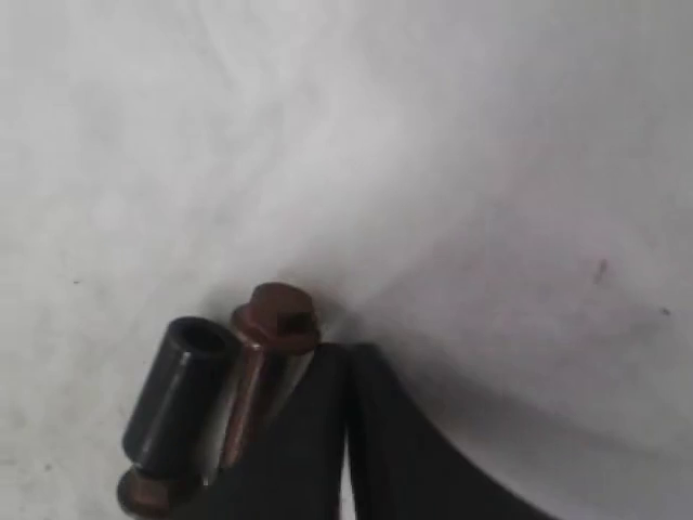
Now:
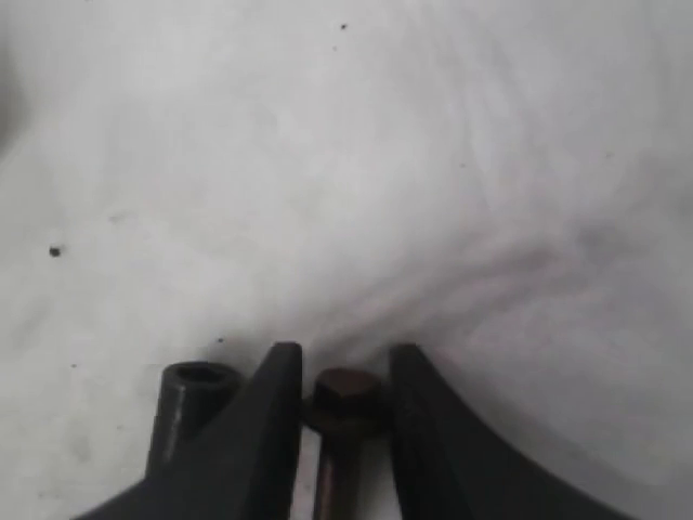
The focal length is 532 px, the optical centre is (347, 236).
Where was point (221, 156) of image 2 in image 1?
[41, 122]
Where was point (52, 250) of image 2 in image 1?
out of view
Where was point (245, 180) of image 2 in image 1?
[62, 135]
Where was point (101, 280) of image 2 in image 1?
out of view
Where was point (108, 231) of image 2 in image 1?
out of view
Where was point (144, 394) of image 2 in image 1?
[45, 348]
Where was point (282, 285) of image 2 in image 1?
[113, 215]
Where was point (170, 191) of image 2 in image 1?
[15, 167]
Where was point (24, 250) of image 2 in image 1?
out of view
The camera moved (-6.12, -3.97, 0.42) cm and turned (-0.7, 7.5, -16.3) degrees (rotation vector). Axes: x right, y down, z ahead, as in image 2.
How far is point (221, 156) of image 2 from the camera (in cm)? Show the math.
In image 1: (41, 122)
Lens distortion: small
Without the rotation = (41, 122) rotated by (0.7, -7.5, 16.3) degrees = (-9, 6)
Disparity in x = -9 - 221 = -230 px
Pixels from centre = -9 - 347 = -356 px
Depth = (focal length * move right - pixels from centre * move ahead) / disparity = (532 * (-6.12) - (-356) * 0.42) / (-230) = (-3255.84 - (-149.52)) / (-230) = -3106.32 / (-230) = 13.5 cm
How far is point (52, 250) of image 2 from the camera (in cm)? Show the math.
In image 1: out of view, so can't triangulate
Depth ≈ 15.0 cm
